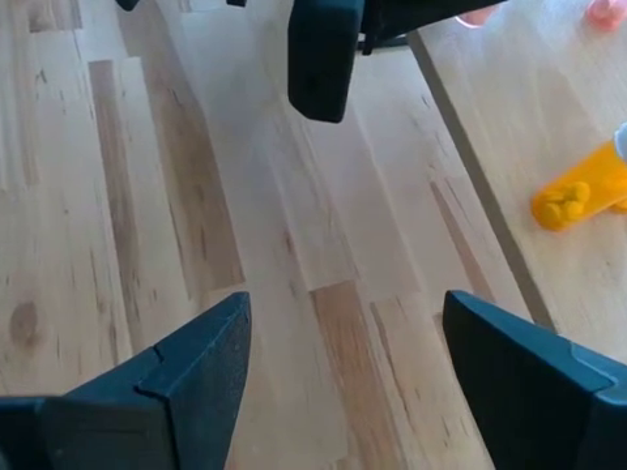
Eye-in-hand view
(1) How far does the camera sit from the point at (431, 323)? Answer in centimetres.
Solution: 33.6 cm
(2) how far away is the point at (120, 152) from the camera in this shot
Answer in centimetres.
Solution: 34.6 cm
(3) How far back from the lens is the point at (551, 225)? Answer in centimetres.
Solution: 20.5 cm
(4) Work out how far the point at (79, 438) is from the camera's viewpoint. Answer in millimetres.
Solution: 38 mm
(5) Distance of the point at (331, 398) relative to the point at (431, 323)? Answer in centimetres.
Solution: 10.0 cm
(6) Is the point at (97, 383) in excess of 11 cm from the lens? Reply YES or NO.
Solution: NO
